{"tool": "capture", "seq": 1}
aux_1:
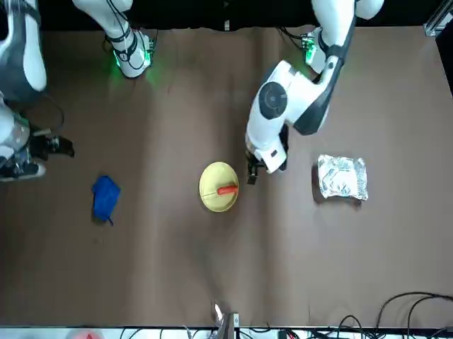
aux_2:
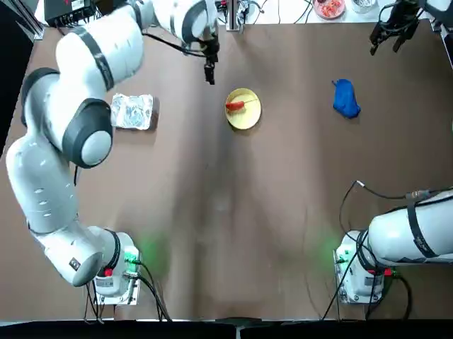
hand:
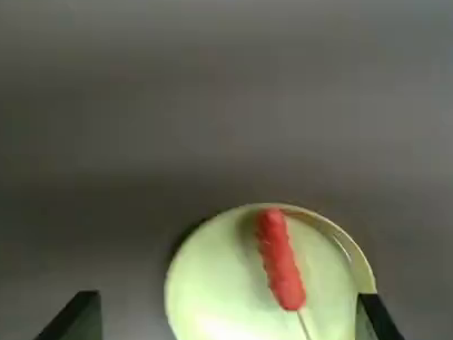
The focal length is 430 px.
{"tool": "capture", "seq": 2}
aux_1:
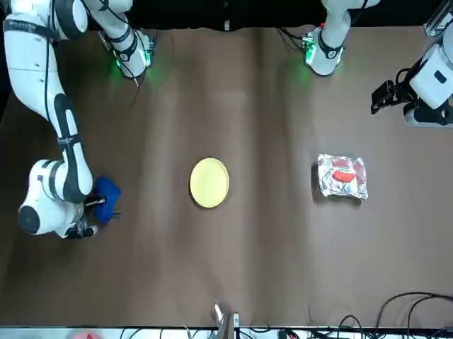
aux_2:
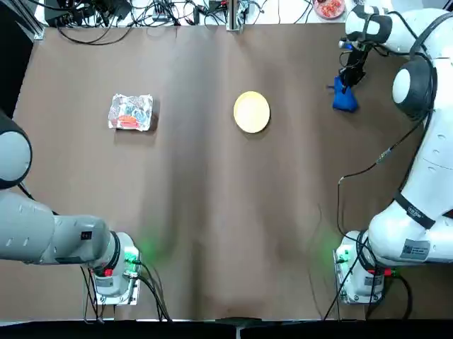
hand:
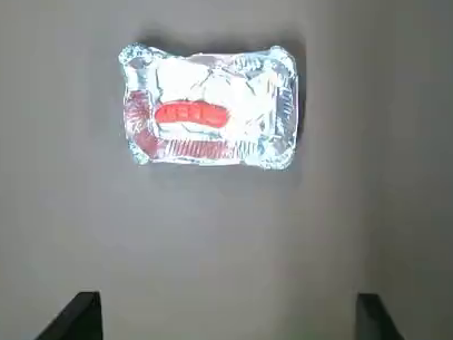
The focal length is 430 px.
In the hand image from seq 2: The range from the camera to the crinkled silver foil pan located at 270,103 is 58.3 cm.
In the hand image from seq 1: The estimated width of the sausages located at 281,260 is 2.6 cm.
